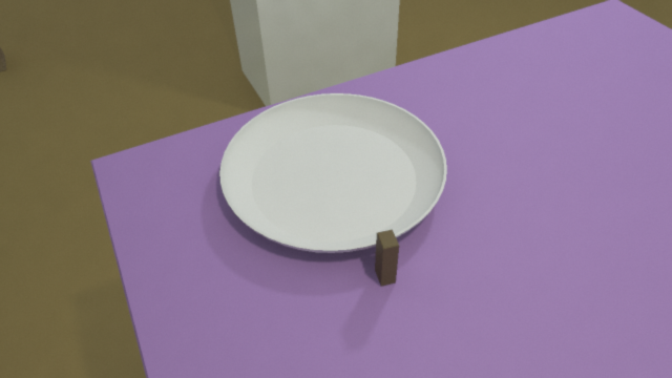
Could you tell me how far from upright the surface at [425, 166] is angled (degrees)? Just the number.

57

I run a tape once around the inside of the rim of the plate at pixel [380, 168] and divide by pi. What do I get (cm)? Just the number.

24

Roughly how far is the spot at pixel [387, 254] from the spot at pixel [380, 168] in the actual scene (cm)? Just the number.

16

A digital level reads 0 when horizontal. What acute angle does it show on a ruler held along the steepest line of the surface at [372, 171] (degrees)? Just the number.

0

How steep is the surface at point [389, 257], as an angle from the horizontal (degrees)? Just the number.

90

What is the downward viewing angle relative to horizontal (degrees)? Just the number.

46

